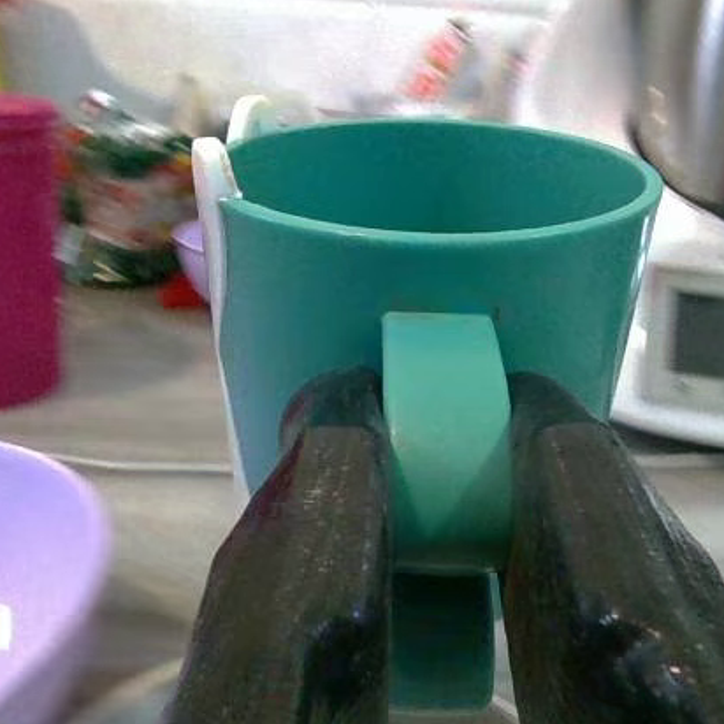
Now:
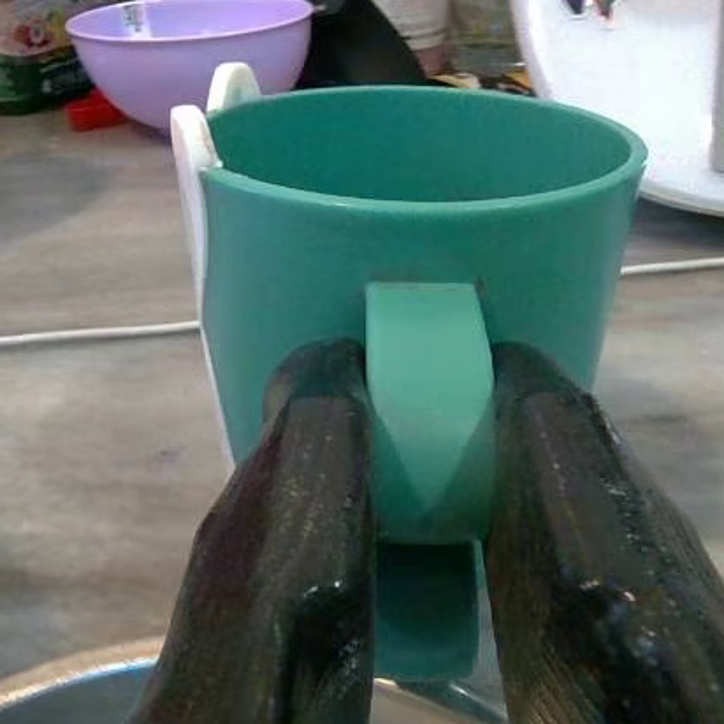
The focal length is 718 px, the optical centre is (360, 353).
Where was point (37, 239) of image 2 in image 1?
[146, 393]
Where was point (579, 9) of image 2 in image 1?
hidden
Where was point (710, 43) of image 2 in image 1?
[639, 313]
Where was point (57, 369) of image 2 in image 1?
[176, 489]
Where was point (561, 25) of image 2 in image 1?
hidden
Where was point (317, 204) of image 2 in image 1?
moved
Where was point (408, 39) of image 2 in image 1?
hidden
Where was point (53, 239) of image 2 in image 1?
[158, 395]
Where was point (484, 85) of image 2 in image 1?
hidden
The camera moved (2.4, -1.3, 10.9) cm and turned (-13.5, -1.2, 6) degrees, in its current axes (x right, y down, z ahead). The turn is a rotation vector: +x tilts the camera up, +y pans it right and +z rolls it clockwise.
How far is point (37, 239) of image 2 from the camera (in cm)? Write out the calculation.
In image 1: (146, 393)
Lens distortion: small
Without the rotation = (146, 393) rotated by (13.5, 1.2, -6) degrees = (156, 245)
Shift in x = 156 - 37 = 119 px
Pixels from centre = 156 - 360 = -204 px
Depth = (focal length * move right - pixels from centre * move ahead) / shift = (718 * 2.4 - (-204) * 10.9) / 119 = (1723.2 - (-2223.6)) / 119 = 3946.8 / 119 = 33.2 cm
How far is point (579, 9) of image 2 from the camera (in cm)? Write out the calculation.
In image 1: hidden, so can't triangulate
Depth ≈ 28.8 cm
